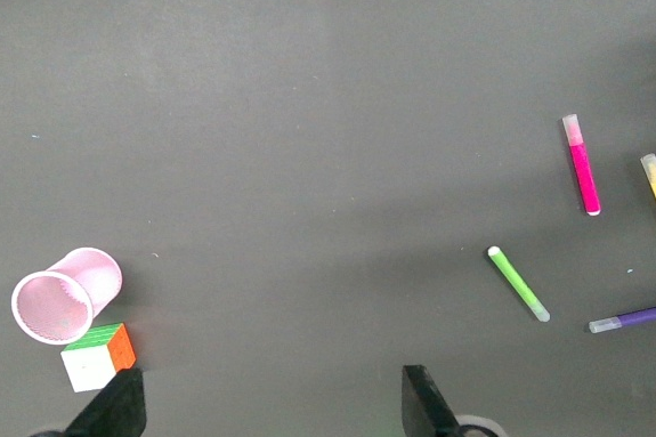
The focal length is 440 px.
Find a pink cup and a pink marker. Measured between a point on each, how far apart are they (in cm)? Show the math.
Pink cup: at (59, 300), depth ~ 52.5 cm
Pink marker: at (591, 203), depth ~ 55.3 cm
Offset in the image plane ~ 66.5 cm
Depth offset = 55.3 - 52.5 = 2.8 cm
Total distance = sqrt(offset in the image plane**2 + depth offset**2) = sqrt(66.5**2 + 2.8**2) = 66.6 cm
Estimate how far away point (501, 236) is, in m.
0.574
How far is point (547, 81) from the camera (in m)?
0.521
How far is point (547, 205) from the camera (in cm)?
56.3
